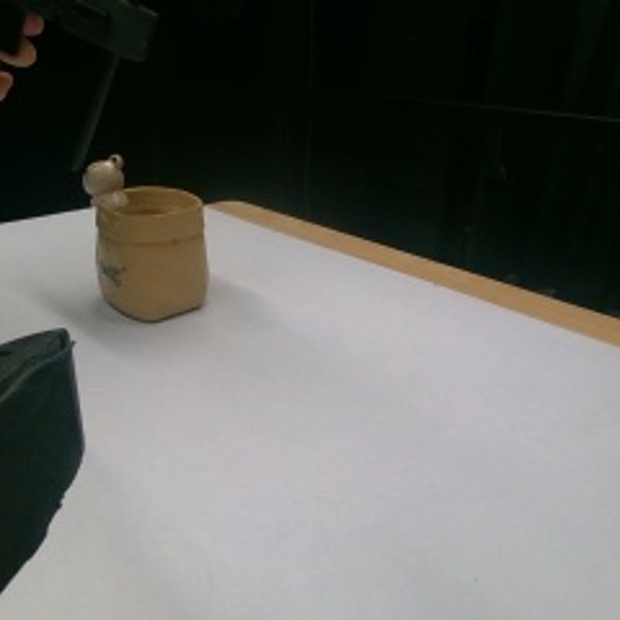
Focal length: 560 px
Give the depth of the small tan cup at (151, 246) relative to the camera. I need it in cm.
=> 37.0cm
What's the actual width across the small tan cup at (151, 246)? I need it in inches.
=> 2.9in
